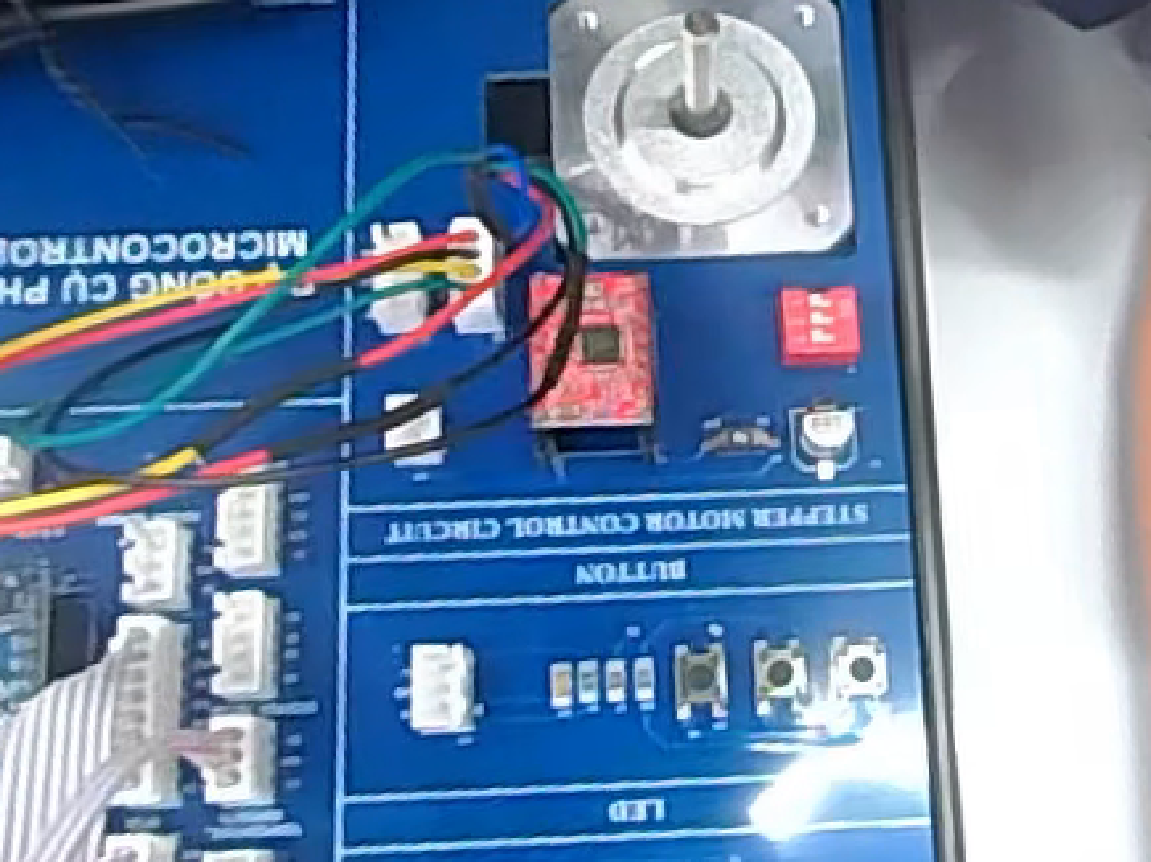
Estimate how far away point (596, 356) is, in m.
0.189
